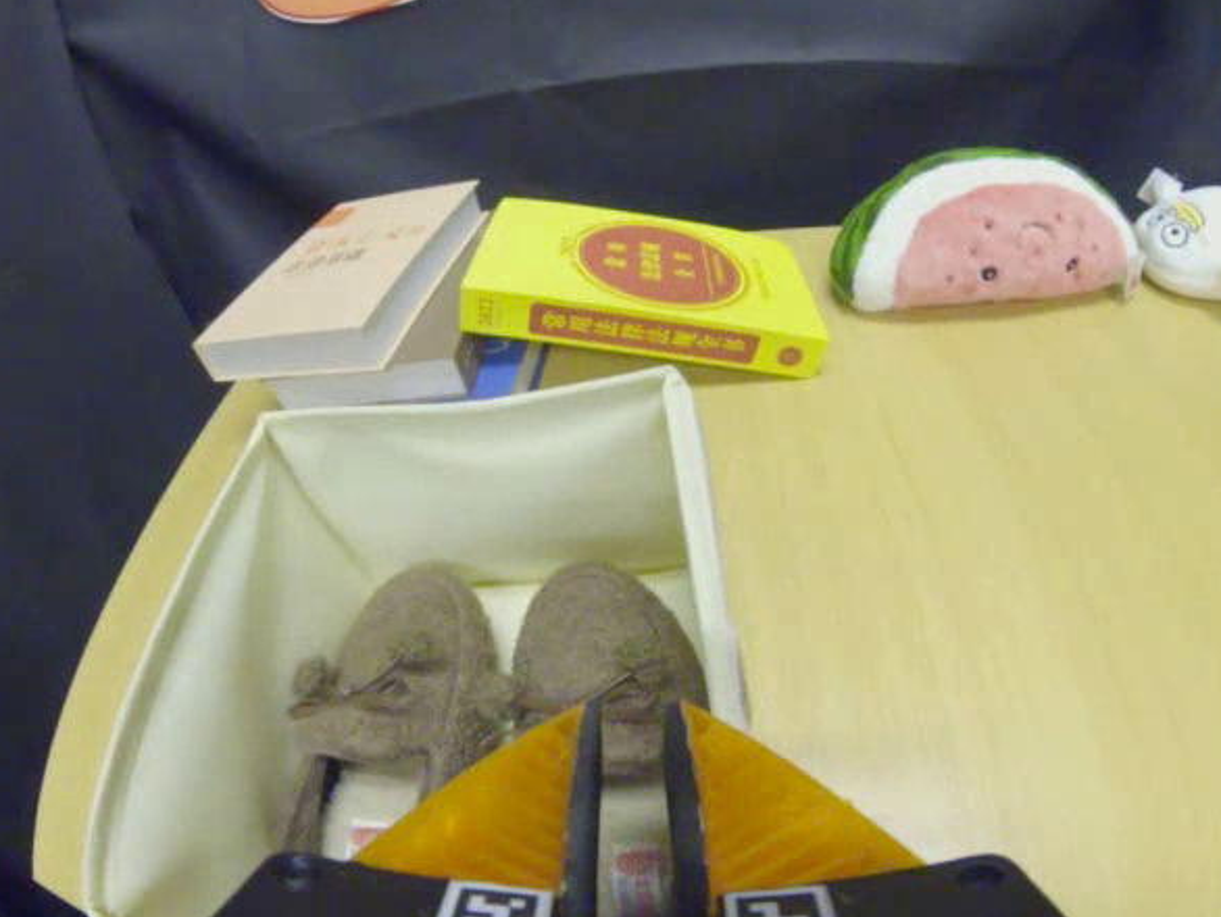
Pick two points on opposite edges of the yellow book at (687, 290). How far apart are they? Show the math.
Actual span ≈ 26.2 cm
Edge pixels: (474, 261), (817, 309)
Span in pixels = sqrt((817 - 474)^2 + (309 - 261)^2) = 346 px
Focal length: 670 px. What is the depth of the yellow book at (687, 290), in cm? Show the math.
Distance = focal length * actual span / span in pixels = 670 * 26.2 / 346 = 50.7 cm
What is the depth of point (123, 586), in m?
0.379
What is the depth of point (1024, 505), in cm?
38.0
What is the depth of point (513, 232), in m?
0.509
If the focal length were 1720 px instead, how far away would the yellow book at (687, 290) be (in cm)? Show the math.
Distance = focal length * actual span / span in pixels = 1720 * 26.2 / 346 = 130.2 cm
